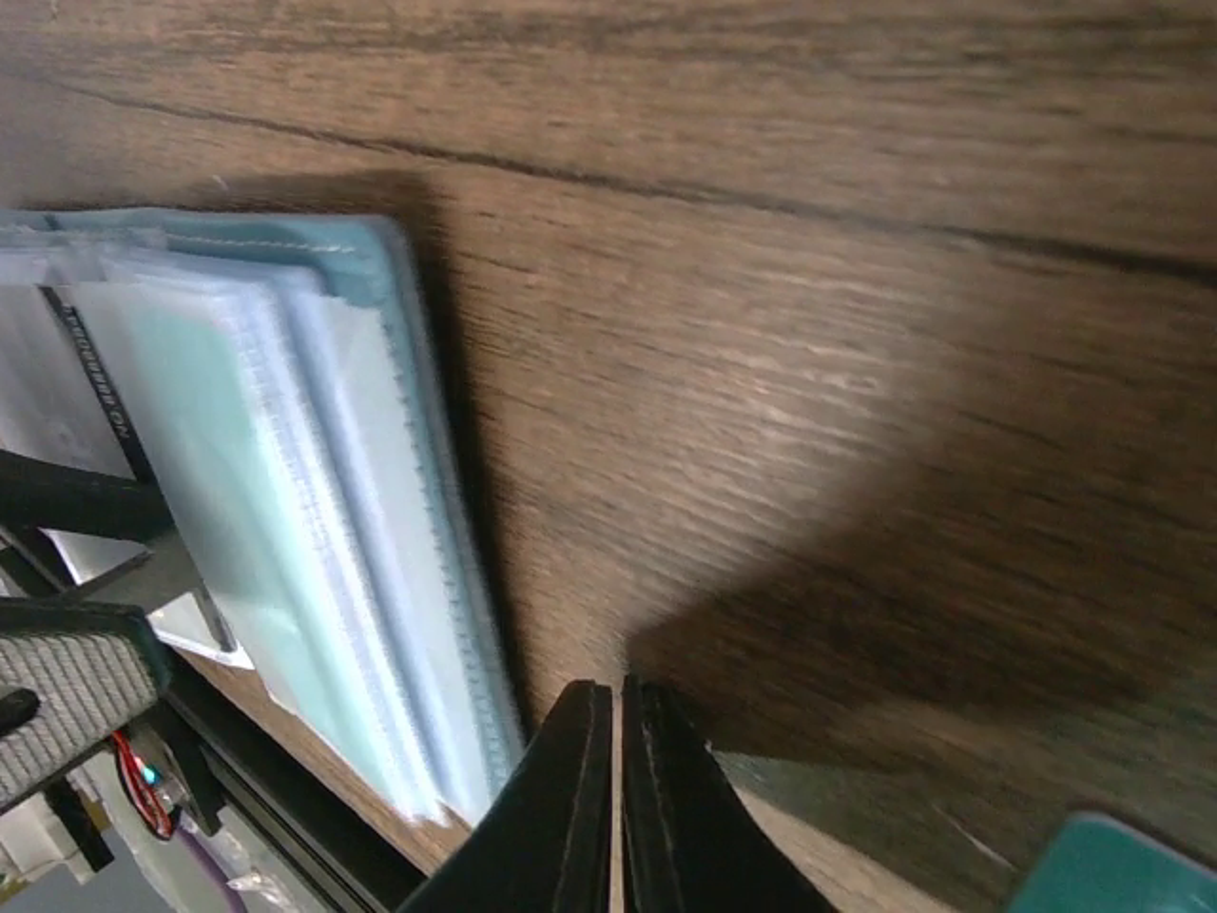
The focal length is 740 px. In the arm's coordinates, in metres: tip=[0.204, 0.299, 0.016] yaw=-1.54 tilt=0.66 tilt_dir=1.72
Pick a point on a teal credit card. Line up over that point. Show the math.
Teal credit card: at (1100, 864)
Spot straight below the gripper: (633, 706)
Error right in the picture: about 0.050 m
Error up in the picture: about 0.013 m, ignoring height (the point only appears below the landing spot because of the viewpoint)
Picture right, in the arm's axes = (cos(yaw), sin(yaw)) = (cos(-1.54), sin(-1.54)) = (0.031, -1.000)
Picture up, in the arm's axes = (-sin(yaw), cos(yaw)) = (1.000, 0.031)
Move = error right * picture right + error up * picture up = 0.050 * (0.031, -1.000) + 0.013 * (1.000, 0.031) = (0.015, -0.050) m
Goal = tip + move = (0.204, 0.299) + (0.015, -0.050) = (0.219, 0.249) m
Length of the move = sqrt(0.015^2 + (-0.050)^2) = 0.052 m
Lined up before the move (within 0.02 m)? 0.052 >= 0.02, so no
